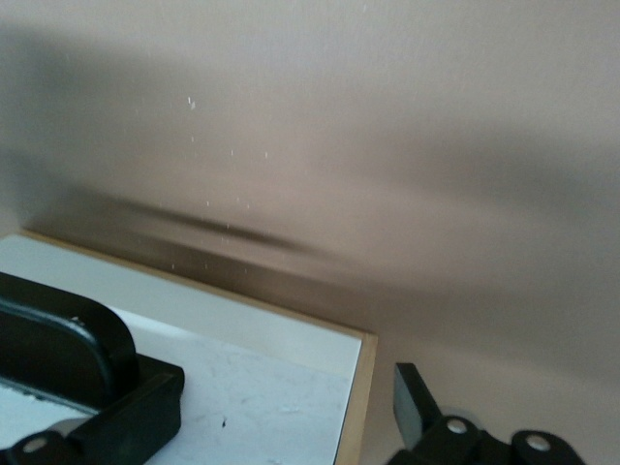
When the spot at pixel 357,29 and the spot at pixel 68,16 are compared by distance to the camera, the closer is the spot at pixel 357,29.
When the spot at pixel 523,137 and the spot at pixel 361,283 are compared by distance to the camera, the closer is the spot at pixel 523,137.
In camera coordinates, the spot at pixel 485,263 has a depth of 0.25 m.
